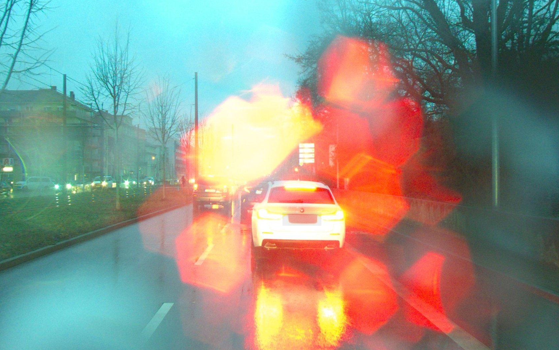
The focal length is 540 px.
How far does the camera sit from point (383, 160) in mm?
25822

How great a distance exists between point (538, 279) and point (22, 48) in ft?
34.9

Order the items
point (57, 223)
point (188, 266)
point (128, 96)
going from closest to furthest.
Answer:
point (188, 266), point (57, 223), point (128, 96)

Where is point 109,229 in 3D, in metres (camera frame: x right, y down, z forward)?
(-4.54, 1.39, 14.30)

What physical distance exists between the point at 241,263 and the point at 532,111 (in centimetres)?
1077

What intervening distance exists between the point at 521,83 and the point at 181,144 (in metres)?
29.0

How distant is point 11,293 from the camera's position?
22.7ft

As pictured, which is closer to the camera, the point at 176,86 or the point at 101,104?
the point at 101,104

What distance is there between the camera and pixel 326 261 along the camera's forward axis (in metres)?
9.66

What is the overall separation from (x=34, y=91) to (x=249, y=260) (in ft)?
19.5

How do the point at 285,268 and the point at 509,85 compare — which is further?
the point at 509,85

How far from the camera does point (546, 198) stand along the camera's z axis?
50.4 feet

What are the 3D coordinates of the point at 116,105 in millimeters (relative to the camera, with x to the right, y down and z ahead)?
(-6417, -2619, 21102)

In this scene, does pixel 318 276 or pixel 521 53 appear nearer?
pixel 318 276

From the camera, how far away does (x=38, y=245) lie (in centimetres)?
1061

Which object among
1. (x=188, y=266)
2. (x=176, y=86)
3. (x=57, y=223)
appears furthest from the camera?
(x=176, y=86)

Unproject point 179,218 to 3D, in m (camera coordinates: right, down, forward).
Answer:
(-4.69, 1.94, 25.06)

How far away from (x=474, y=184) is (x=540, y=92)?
3.21 meters

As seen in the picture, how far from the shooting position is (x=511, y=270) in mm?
8840

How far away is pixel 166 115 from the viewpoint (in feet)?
102

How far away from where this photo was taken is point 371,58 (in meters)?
23.0

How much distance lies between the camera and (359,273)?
383 inches

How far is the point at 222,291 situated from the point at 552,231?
5.68 m
